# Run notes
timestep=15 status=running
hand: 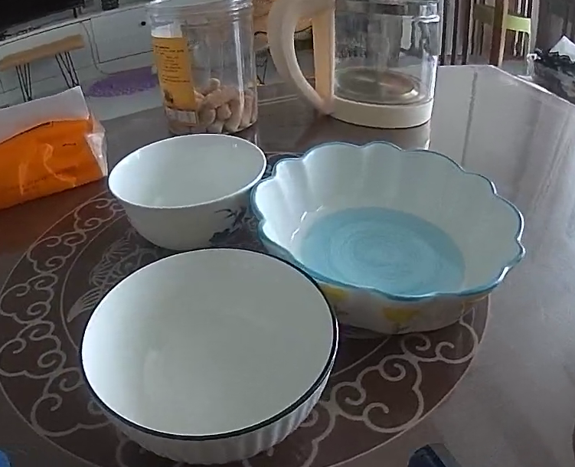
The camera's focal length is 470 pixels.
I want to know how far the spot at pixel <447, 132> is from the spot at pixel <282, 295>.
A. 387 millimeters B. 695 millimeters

A.

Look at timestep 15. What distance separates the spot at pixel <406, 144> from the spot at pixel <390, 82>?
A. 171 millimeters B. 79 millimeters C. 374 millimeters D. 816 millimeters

B.

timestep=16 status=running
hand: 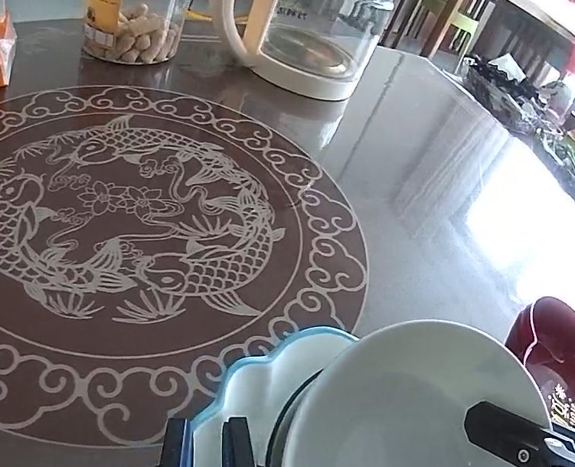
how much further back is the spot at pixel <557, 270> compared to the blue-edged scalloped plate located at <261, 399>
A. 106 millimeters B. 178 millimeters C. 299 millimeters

C.

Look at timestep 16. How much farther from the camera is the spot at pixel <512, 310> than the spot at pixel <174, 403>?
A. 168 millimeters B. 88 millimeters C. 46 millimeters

A.

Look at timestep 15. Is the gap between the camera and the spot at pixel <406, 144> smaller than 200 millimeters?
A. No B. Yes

A.

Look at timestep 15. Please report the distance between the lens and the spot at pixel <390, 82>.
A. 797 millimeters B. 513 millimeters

B.

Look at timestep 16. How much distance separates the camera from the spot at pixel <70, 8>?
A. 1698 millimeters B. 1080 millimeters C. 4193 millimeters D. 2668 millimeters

A.

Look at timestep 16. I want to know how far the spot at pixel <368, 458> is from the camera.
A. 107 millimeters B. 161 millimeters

B.

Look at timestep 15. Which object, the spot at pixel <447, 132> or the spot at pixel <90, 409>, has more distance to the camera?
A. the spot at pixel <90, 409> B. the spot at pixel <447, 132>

B.

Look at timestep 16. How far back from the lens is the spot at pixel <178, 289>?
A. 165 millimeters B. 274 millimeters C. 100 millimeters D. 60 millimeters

B.

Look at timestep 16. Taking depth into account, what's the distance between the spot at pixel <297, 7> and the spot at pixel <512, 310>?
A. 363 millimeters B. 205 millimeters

A.

